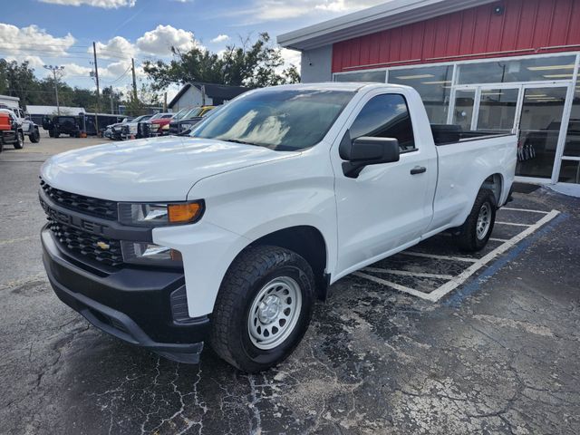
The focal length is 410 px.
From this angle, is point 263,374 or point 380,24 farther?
point 380,24

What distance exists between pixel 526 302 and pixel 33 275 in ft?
16.3

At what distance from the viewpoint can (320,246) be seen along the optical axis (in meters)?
2.92

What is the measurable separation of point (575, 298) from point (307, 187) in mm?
3181

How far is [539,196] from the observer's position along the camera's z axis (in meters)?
9.26

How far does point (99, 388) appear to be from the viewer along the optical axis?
2.56 m

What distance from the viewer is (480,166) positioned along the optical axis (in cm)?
481

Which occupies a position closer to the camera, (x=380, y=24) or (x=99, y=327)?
(x=99, y=327)

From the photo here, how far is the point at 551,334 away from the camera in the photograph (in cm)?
332

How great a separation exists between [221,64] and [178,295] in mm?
47181

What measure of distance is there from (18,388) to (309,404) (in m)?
1.82

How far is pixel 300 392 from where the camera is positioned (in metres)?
2.57

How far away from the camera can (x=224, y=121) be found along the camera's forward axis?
373 centimetres

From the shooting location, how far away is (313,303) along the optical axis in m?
2.90

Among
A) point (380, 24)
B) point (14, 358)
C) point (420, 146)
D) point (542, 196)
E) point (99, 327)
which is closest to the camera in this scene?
point (99, 327)

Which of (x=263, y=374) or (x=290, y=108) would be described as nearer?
(x=263, y=374)

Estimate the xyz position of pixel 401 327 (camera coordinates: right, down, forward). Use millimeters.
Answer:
(923, 908, 3365)

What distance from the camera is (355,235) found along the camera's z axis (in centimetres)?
314

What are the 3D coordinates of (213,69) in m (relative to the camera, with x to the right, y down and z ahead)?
(-8.43, -16.30, 44.88)

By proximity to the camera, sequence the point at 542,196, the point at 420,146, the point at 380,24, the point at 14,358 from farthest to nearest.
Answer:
the point at 380,24 > the point at 542,196 > the point at 420,146 > the point at 14,358

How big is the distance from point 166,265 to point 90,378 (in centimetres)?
117

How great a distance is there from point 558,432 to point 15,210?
795 centimetres

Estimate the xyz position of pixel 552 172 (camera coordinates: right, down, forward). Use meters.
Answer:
(6.67, -1.14, 10.37)
